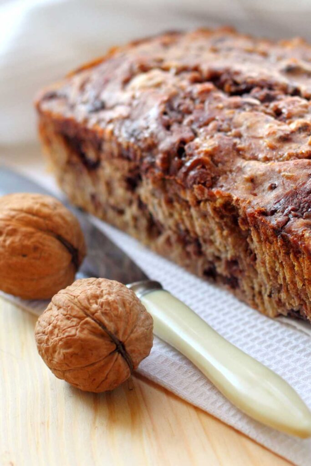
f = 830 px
Distance from camera to the metal knife bolster: does it exceed 200 millimeters? (Y/N)
Answer:
Y
Tell me if the surface at 158,193 is farther away than the whole walnut @ 94,334. (Y/N)
Answer:
Y
The surface at 307,195 is less than 130 millimeters from camera, true? (Y/N)
Answer:
N
Work out whether the surface at 249,243 or the surface at 305,14 is the more distant one.
Answer:
surface at 305,14
need distance the whole walnut @ 94,334 to the metal knife bolster @ 144,287
Answer in mm.
Answer:
47
